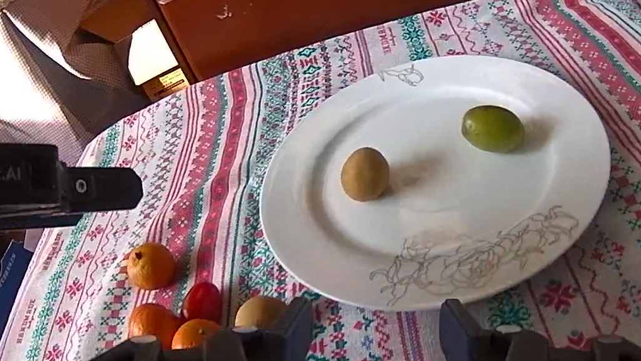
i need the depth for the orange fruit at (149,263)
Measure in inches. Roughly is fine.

10 in.

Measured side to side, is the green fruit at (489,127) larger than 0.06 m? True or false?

False.

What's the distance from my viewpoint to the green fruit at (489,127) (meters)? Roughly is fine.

0.25 m.

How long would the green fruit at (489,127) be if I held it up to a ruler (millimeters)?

36 mm.

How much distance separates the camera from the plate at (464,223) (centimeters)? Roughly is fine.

23 cm.

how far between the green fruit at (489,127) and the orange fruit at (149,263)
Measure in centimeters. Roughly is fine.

21 cm.

